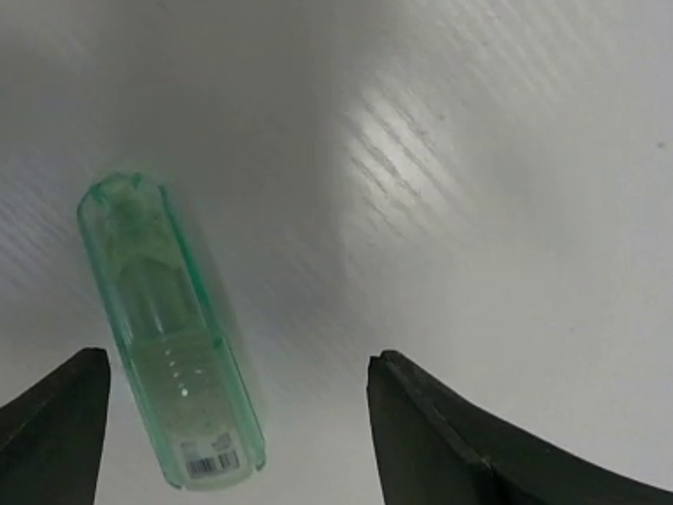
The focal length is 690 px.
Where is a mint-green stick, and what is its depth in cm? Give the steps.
Pixel: (170, 332)
Endpoints: (118, 350), (213, 315)
Size in the image = √((213 − 118)² + (350 − 315)²) = 101 px
Actual size ≈ 2.4 cm
Depth = focal length × actual size / size in the image = 690 × 2.4 / 101 = 16.4 cm
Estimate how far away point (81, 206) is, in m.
0.15
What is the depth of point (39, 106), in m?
0.14
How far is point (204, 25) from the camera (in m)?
0.14
